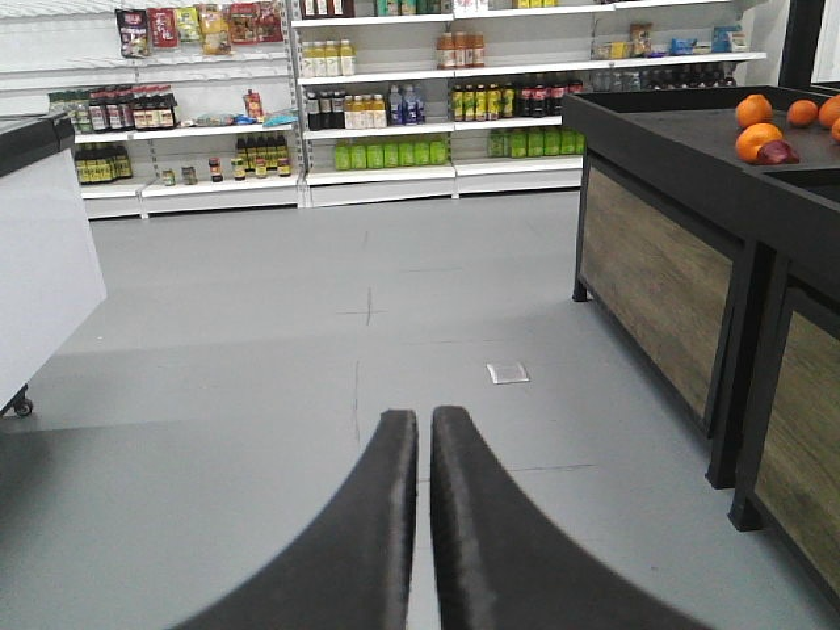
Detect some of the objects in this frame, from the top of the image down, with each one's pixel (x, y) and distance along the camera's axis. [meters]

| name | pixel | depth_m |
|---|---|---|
| snack bag | [133, 24] | 3.776 |
| snack bag | [214, 24] | 3.802 |
| snack bag | [164, 34] | 3.823 |
| orange fruit | [756, 108] | 1.788 |
| orange fruit | [830, 109] | 1.811 |
| orange fruit | [802, 113] | 1.848 |
| white store shelf | [513, 122] | 3.888 |
| white store shelf | [431, 127] | 3.849 |
| orange fruit | [751, 139] | 1.420 |
| white store shelf | [318, 176] | 3.959 |
| white store shelf | [272, 181] | 3.894 |
| white checkout counter | [51, 280] | 1.571 |

